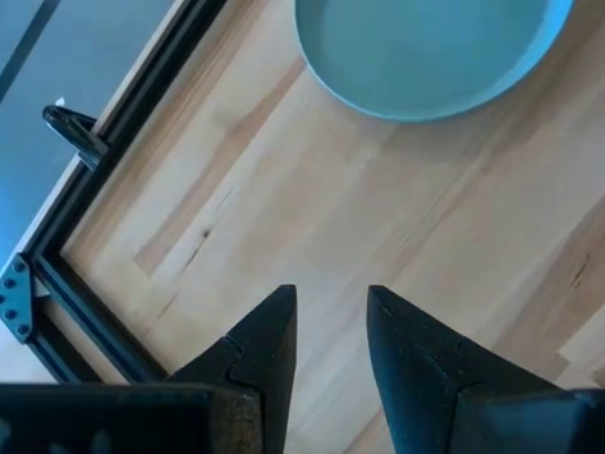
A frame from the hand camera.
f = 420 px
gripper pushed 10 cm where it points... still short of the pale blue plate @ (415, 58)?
yes
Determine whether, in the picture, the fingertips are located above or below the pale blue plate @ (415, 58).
In the picture, the fingertips are below the pale blue plate @ (415, 58).
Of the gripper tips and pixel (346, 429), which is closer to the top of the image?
The gripper tips are nearer the top of the image than pixel (346, 429).
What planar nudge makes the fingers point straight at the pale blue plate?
Move 7.4 cm right and 7.2 cm up to align with the pale blue plate.
